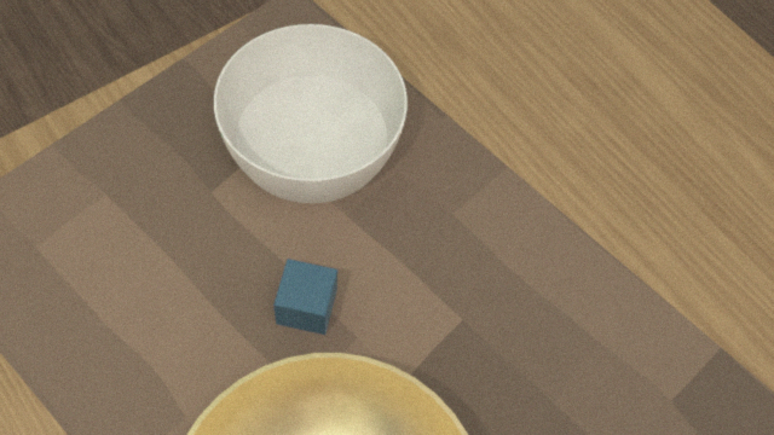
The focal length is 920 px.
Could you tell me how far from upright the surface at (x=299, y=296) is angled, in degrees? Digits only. 90
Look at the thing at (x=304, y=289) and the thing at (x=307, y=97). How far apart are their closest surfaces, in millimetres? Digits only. 51
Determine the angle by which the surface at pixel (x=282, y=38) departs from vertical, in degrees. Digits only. 6
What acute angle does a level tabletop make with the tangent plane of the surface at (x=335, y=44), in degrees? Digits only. 81
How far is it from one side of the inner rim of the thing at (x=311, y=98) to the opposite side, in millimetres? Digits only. 130
